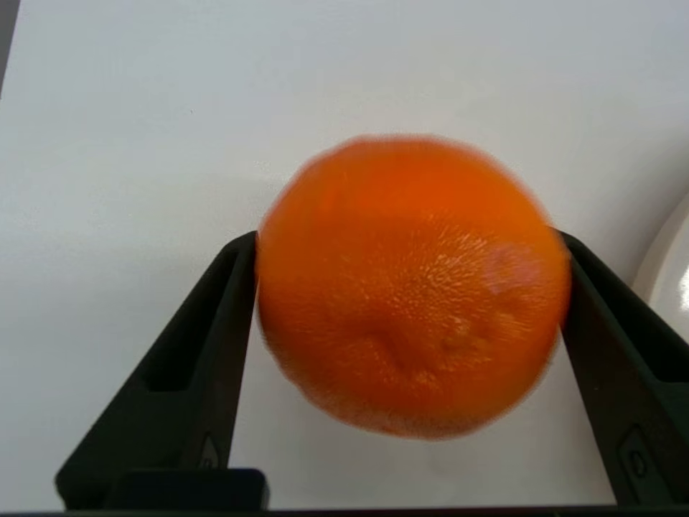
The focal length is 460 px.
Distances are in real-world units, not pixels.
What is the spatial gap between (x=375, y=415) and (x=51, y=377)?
0.143m

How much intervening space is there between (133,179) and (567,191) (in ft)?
0.542

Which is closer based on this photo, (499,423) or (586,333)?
(586,333)

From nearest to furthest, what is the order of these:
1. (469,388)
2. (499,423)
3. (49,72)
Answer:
(469,388) → (499,423) → (49,72)

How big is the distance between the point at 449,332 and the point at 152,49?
0.557 ft

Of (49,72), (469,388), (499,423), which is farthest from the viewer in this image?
(49,72)

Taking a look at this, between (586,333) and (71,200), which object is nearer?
(586,333)

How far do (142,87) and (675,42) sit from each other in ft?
0.687

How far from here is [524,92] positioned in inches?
6.91

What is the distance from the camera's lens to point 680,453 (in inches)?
2.51

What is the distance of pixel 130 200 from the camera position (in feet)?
0.591

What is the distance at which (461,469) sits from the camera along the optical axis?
0.162 meters

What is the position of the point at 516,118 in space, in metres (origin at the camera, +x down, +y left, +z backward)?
(-0.054, -0.066, -0.175)

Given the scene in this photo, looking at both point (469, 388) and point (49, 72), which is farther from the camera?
point (49, 72)

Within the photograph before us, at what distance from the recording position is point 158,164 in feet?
0.594

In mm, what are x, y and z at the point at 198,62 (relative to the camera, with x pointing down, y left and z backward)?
(-77, 57, -185)

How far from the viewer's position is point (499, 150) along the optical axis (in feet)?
0.570

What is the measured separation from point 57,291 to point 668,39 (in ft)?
0.835

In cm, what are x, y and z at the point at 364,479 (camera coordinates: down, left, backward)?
(7.9, -0.7, -16.4)

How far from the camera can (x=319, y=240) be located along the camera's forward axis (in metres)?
0.087

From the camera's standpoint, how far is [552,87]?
0.575ft

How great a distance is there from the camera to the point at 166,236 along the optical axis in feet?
0.583

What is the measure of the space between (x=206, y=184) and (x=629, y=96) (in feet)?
0.546
